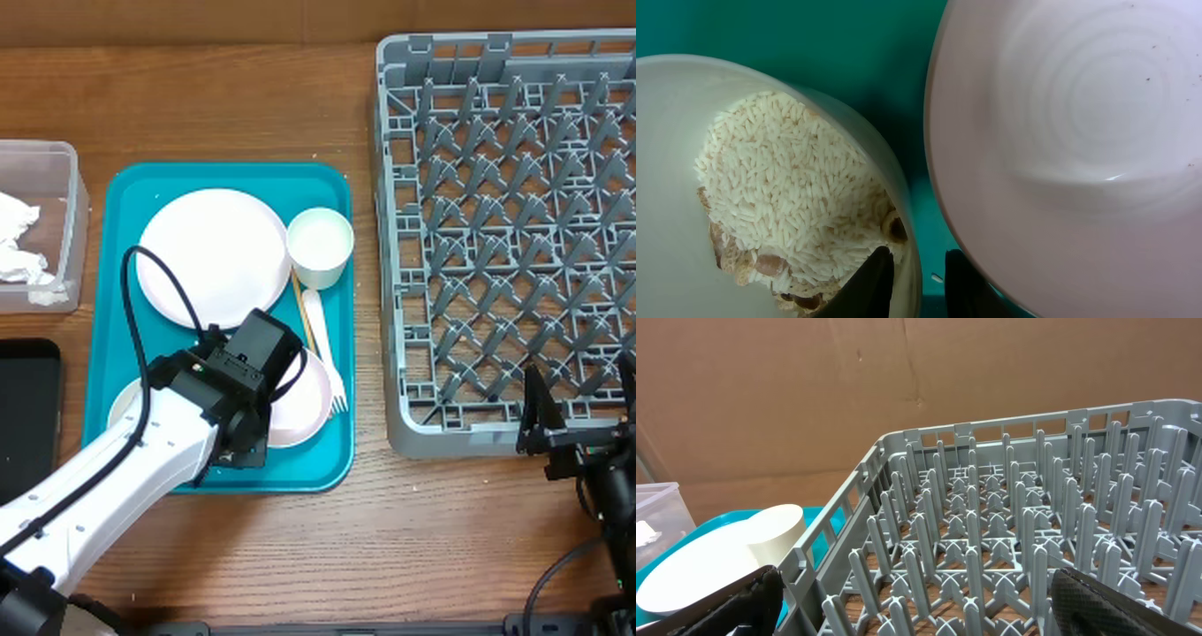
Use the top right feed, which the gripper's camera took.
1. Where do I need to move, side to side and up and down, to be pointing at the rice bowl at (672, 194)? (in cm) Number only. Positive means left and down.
[9.8, -0.9]
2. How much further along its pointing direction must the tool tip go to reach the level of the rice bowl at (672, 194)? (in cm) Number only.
2.5
